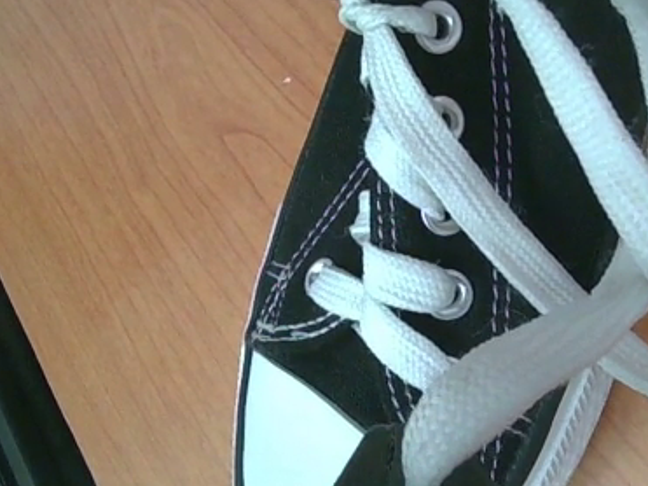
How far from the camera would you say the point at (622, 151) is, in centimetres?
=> Approximately 9.5 centimetres.
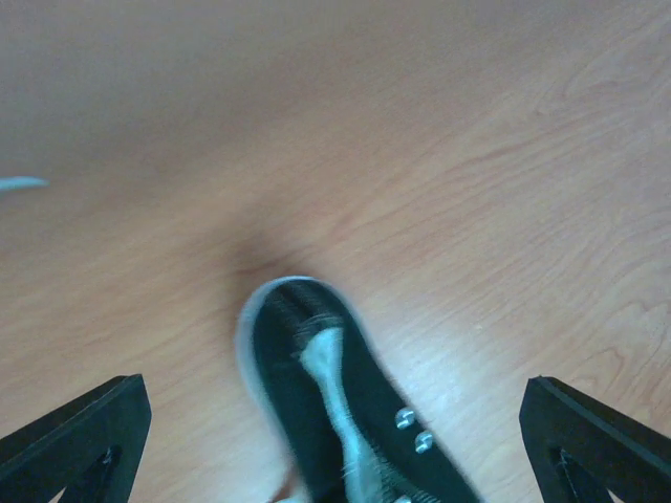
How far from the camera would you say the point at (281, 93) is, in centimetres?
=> Approximately 22.2 centimetres.
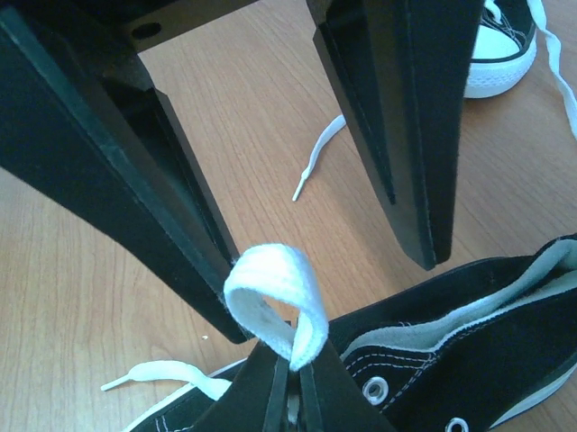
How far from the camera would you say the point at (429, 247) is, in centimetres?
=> Approximately 7.6 centimetres.
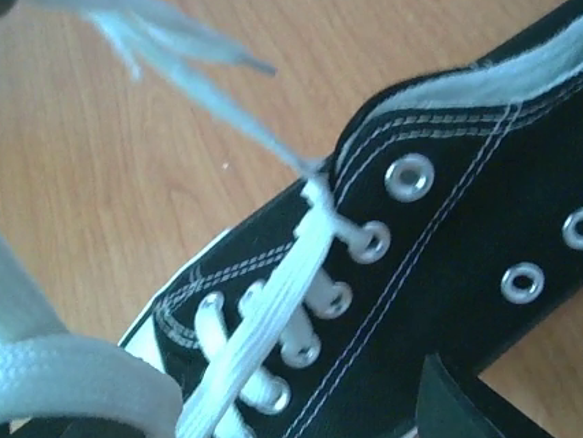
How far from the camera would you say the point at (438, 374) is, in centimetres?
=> Approximately 8.6 centimetres.
